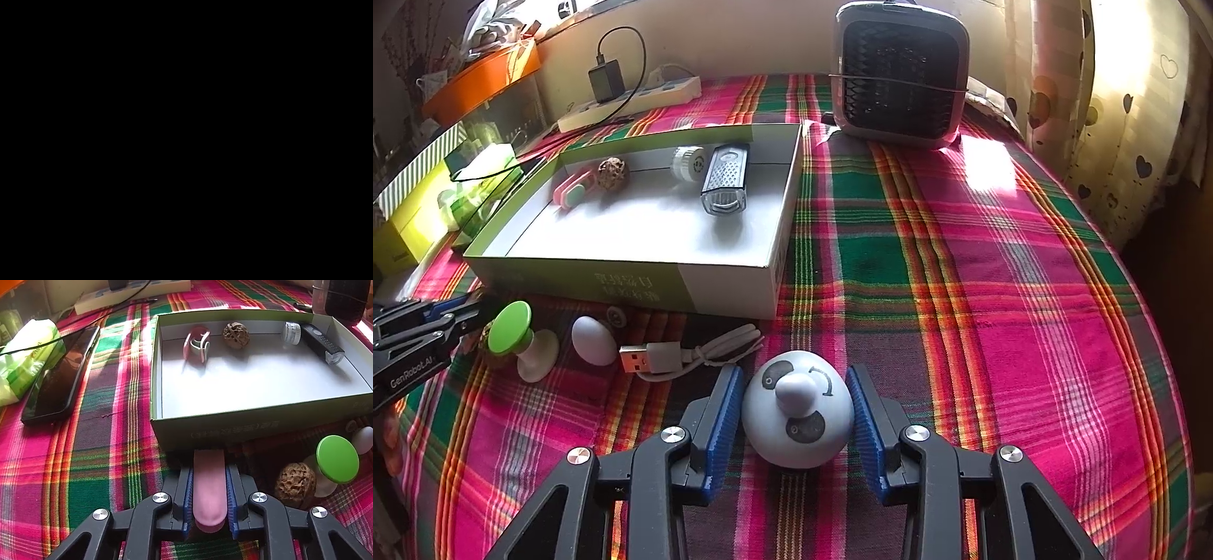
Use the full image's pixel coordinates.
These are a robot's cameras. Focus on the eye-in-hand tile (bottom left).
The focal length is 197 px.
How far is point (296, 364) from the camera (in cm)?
19.5
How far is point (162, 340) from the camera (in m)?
0.213
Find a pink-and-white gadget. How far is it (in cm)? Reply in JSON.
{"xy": [198, 345], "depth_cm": 19.2}
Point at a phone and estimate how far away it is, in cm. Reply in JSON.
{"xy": [59, 378], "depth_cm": 17.3}
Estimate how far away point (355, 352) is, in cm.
19.2
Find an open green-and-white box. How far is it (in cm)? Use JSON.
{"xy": [272, 413], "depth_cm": 11.5}
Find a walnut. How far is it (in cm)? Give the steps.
Location: (236, 335)
Edges: (223, 339), (247, 332)
Span in the image = √((247 − 223)² + (339 − 332)²) = 25 px
True span ≈ 2.5 cm
Depth = focal length × true span ÷ span in the image = 197 × 2.5 ÷ 25 = 19.7 cm
